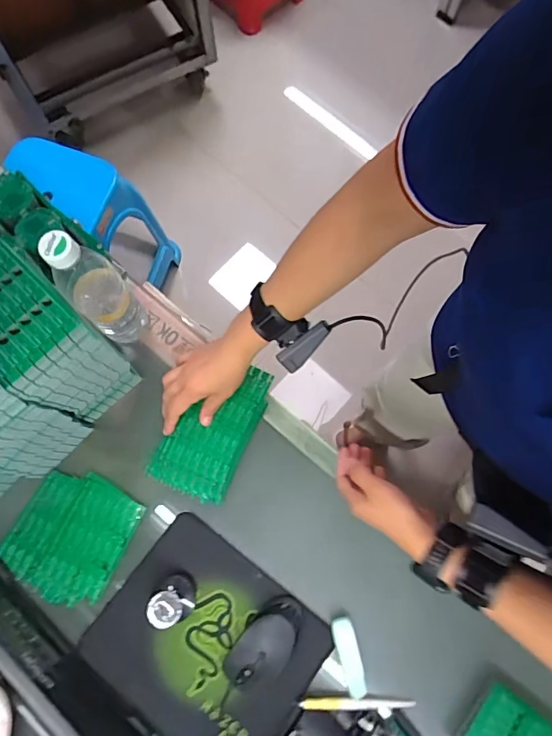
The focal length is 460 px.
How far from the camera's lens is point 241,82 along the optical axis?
5.404 ft

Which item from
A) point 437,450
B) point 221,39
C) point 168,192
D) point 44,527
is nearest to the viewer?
point 44,527

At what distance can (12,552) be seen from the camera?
22.58 inches

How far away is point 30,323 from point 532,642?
51.0 cm

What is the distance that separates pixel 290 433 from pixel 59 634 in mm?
383

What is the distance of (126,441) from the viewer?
692mm

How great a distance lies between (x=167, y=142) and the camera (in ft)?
5.510

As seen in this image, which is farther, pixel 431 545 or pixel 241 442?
pixel 241 442

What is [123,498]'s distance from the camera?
1.945ft

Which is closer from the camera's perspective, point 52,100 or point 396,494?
point 396,494

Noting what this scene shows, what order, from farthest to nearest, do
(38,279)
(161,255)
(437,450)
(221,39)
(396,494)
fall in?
(221,39)
(161,255)
(437,450)
(396,494)
(38,279)

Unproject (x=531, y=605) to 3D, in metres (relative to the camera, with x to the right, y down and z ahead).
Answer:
(0.212, 0.197, 0.379)

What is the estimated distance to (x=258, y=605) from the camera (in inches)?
22.33

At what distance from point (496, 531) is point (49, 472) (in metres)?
0.537

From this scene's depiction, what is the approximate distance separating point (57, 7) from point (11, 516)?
4.797 feet

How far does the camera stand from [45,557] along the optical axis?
57.4cm

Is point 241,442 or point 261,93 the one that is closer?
point 241,442

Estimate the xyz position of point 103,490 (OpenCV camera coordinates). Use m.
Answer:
(-0.226, 0.160, 0.595)

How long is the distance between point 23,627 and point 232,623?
0.821 ft

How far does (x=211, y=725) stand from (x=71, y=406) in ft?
1.358

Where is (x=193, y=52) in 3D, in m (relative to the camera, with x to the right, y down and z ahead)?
(-0.246, -0.946, 1.365)

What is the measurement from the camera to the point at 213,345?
22.09 inches

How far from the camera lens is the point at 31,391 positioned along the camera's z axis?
0.437 metres
